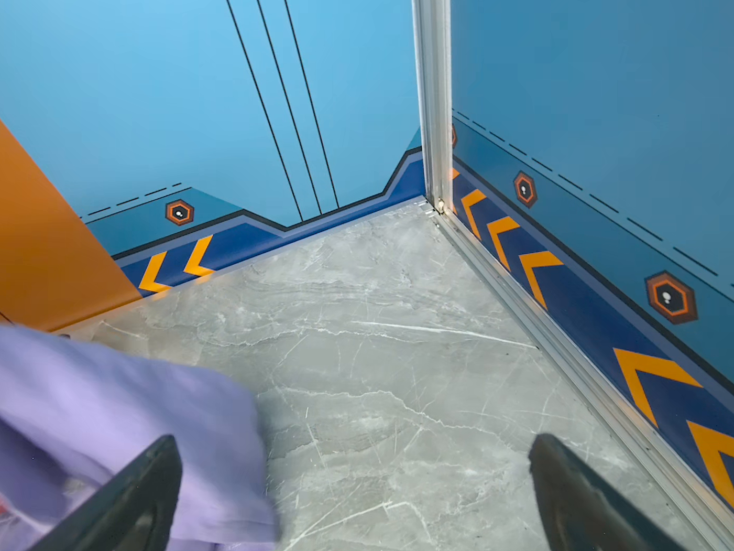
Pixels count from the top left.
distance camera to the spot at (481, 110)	49.0 cm
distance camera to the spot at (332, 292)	54.2 cm
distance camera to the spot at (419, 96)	58.6 cm
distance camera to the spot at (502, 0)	38.0 cm
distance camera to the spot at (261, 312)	54.2 cm
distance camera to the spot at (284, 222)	64.9 cm
